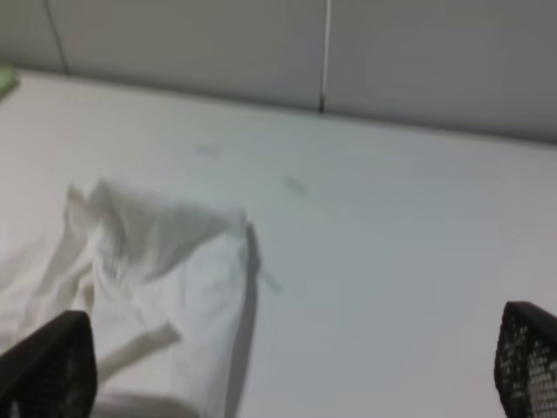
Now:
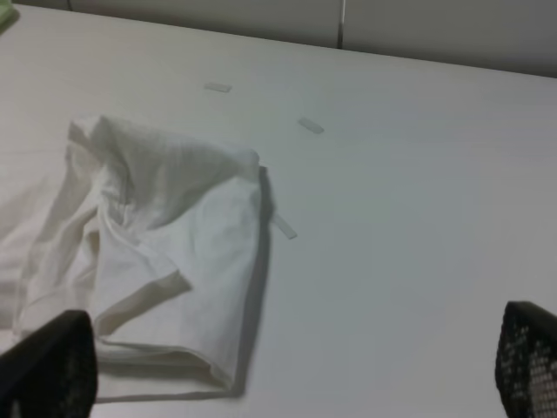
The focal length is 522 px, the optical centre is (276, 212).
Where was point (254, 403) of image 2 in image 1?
out of view
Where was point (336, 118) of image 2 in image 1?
[318, 178]
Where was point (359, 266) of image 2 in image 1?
[340, 317]
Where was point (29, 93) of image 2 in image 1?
[28, 156]
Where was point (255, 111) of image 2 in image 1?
[243, 171]
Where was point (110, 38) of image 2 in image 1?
[107, 105]
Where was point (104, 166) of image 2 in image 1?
[100, 224]
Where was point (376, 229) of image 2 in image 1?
[357, 281]
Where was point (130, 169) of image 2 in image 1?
[125, 226]
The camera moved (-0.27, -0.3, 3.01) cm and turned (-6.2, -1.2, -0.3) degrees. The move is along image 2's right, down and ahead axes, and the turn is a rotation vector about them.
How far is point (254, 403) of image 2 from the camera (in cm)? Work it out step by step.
Match in image 1: out of view, so can't triangulate
Estimated depth ≈ 35.6 cm
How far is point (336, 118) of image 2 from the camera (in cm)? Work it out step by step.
Match in image 1: (318, 178)
Lens distortion: small
With the camera's turn undone = (318, 178) rotated by (6.2, 1.2, 0.3) degrees = (330, 121)
Disparity in x = 330 - 336 = -6 px, too small to triangulate
Estimated depth ≈ 57.8 cm
